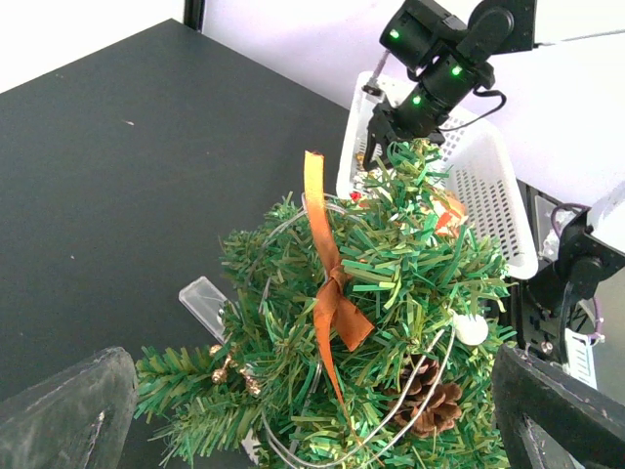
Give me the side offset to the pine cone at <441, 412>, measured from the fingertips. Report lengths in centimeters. My estimate is 5.9 cm right.
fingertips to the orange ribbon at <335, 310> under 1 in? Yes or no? No
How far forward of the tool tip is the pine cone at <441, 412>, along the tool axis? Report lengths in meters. Close to 0.055 m.
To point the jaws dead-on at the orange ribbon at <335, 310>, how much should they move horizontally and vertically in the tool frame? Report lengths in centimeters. You'd move 0.8 cm right and 3.1 cm down.
